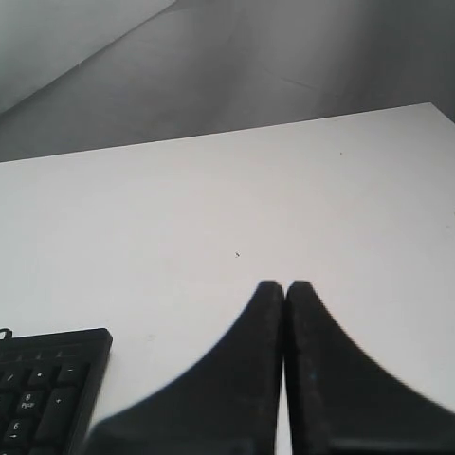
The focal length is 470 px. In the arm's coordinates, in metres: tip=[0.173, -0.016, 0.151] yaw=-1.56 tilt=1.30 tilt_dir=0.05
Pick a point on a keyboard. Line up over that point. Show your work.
Keyboard: at (38, 383)
Where the gripper would land: below the picture
Gap right in the picture ≈ -0.181 m
Gap up in the picture ≈ 0.110 m
Picture right, in the arm's axes = (cos(yaw), sin(yaw)) = (cos(-1.56), sin(-1.56)) = (0.011, -1.000)
Picture up, in the arm's axes = (-sin(yaw), cos(yaw)) = (1.000, 0.011)
Move = gap right · picture right + gap up · picture up = -0.181 · (0.011, -1.000) + 0.110 · (1.000, 0.011) = (0.108, 0.182) m
Goal = tip + move = (0.173, -0.016) + (0.108, 0.182) = (0.281, 0.166) m
Distance to move = √(0.108² + 0.182²) = 0.212 m
Lined up before moving (within 0.02 m)? 0.212 ≥ 0.02, so no
